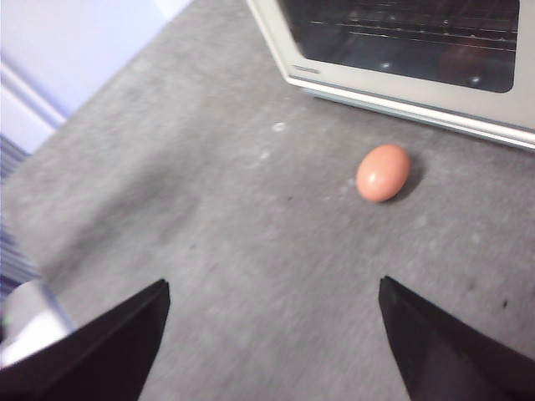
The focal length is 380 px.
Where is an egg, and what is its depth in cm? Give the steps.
Location: (384, 173)
Endpoints: (365, 199), (400, 146)
Apparent size = sqrt((400 - 365)^2 + (199 - 146)^2) = 64 px
Physical size ≈ 6.0 cm
Distance = focal length * physical size / apparent size = 380 * 6.0 / 64 = 35.6 cm
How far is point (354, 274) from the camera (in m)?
0.334
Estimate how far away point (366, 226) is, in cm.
35.5
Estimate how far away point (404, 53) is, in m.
0.330
